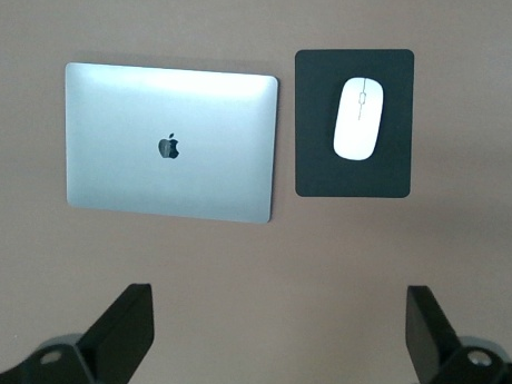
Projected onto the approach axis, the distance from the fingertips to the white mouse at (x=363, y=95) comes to 0.424 m.
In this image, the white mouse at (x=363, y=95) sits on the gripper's right.
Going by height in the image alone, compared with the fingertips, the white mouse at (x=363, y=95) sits higher.
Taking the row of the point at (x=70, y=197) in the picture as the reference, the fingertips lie below it.
